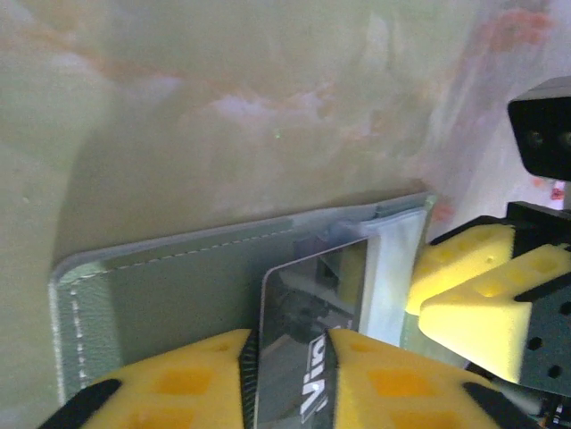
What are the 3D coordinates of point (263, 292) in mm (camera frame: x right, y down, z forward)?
(-6, 22, 97)

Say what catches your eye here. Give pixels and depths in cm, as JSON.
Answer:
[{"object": "dark glossy credit card", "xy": [312, 296], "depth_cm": 11.4}]

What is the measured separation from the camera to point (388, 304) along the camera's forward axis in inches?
5.98

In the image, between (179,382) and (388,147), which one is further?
(388,147)

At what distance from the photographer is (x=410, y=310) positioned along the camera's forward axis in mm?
171

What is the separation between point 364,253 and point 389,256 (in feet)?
0.063

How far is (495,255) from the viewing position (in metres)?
0.170

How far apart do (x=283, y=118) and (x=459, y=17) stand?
4.46 inches

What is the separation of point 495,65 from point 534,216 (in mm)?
88

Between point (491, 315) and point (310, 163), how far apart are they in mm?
93

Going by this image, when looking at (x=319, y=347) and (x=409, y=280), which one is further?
(x=409, y=280)

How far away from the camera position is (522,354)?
130 millimetres

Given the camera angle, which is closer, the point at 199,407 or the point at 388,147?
the point at 199,407

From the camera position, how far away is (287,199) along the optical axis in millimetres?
101

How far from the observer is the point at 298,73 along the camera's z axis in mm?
91

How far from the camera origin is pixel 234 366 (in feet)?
0.224

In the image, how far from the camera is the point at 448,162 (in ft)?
0.598

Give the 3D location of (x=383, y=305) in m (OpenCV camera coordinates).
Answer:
(0.041, 0.039, 0.149)
